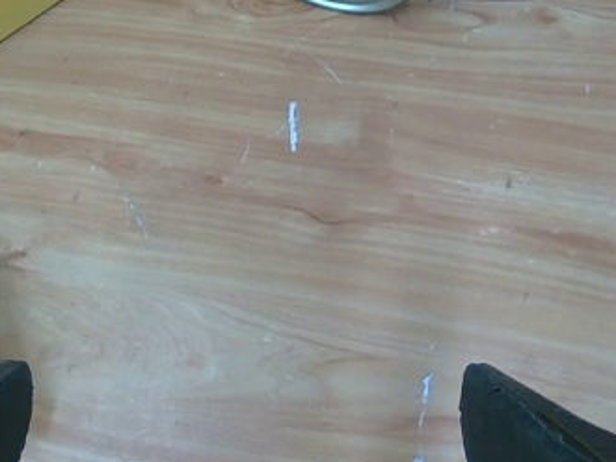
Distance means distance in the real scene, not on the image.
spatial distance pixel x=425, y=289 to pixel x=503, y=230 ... 4.6 cm
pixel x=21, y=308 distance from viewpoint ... 35.2 cm
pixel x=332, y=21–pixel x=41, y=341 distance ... 21.8 cm
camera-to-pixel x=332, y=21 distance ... 38.0 cm
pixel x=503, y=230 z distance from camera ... 34.3 cm
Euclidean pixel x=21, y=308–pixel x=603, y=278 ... 27.8 cm
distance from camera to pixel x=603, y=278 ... 33.3 cm
